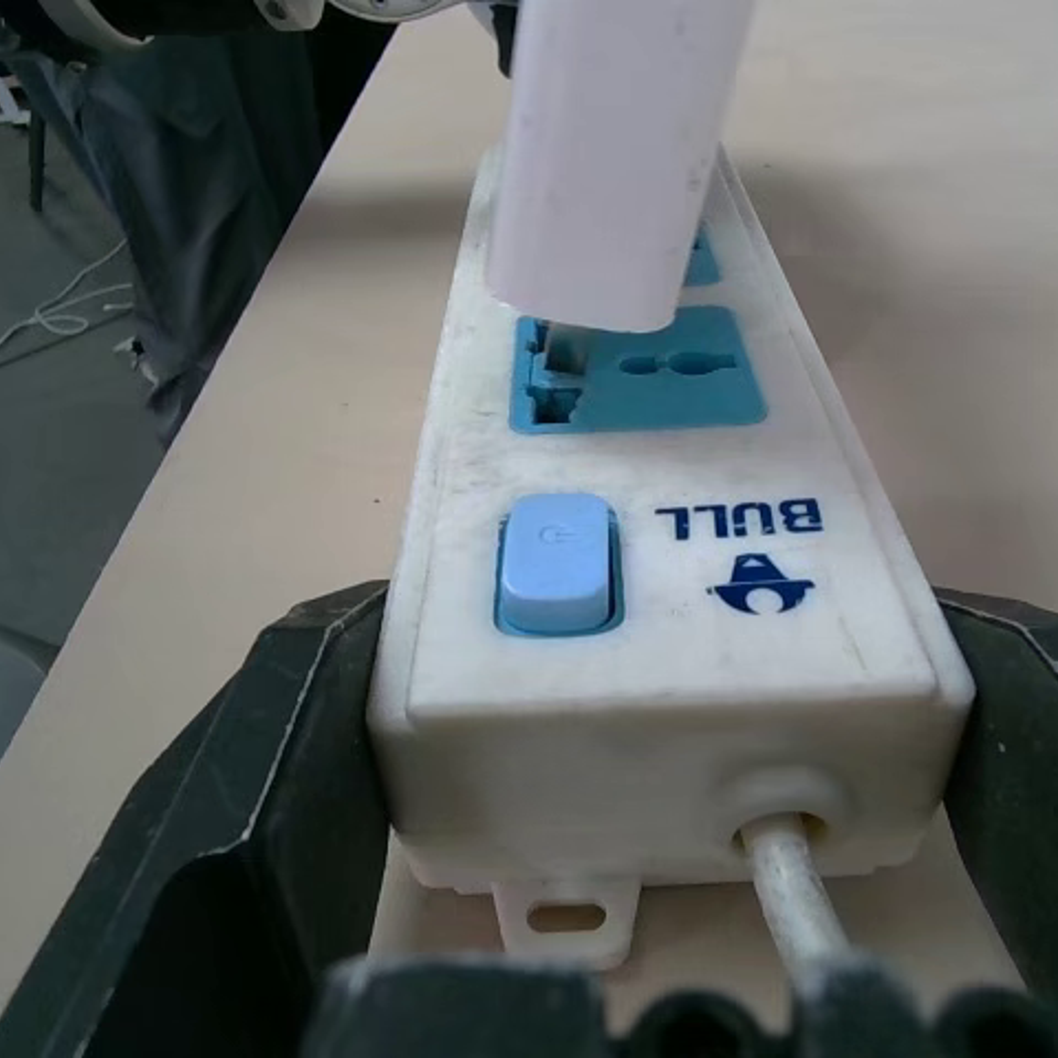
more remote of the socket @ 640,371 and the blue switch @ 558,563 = The socket
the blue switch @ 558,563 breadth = 1.1 cm
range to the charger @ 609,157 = 8.3 cm
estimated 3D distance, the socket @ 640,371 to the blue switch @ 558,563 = 4.3 cm
